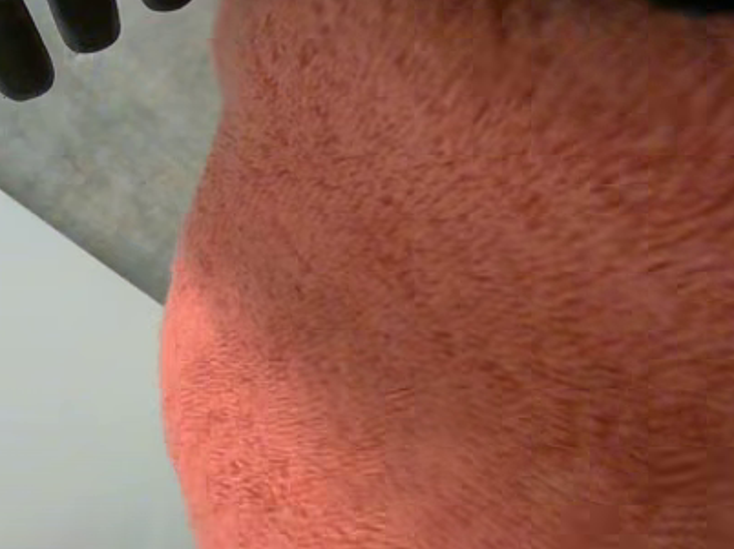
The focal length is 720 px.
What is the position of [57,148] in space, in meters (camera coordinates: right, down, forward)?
(-0.239, -0.097, 0.530)

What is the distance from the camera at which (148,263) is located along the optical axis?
56.9cm

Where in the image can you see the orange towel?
(535, 354)

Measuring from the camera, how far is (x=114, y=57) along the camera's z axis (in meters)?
0.517

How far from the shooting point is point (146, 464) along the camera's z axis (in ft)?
1.620

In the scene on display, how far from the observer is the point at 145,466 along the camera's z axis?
1.615ft

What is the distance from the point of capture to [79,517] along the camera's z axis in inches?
17.97

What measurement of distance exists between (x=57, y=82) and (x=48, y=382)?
22.3 cm

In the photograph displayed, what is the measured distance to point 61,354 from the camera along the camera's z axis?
1.630ft

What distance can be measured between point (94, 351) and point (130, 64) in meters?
0.216

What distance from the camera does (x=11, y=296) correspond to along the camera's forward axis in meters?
0.499

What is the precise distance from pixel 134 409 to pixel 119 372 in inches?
1.13

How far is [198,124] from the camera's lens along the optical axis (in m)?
0.542

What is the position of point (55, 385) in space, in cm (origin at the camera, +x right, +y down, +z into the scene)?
(-21.7, 7.8, 48.4)
